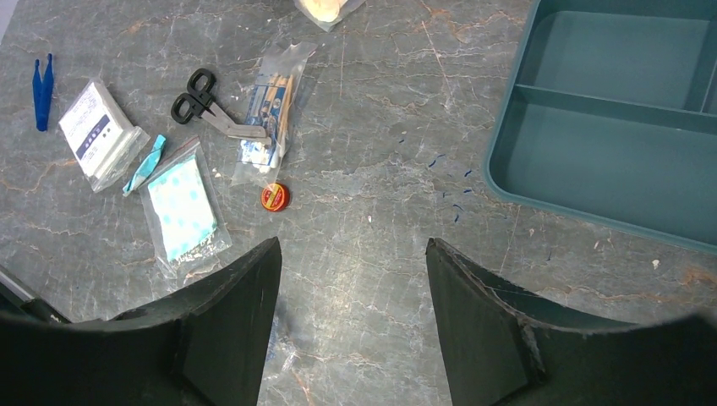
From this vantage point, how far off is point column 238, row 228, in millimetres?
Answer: 337 millimetres
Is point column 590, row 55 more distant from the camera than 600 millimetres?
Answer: no
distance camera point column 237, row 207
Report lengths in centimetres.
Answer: 34.1 centimetres
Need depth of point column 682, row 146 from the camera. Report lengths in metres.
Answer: 0.230 metres
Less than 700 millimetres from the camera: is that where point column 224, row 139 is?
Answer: yes
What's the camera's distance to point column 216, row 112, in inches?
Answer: 14.0 inches
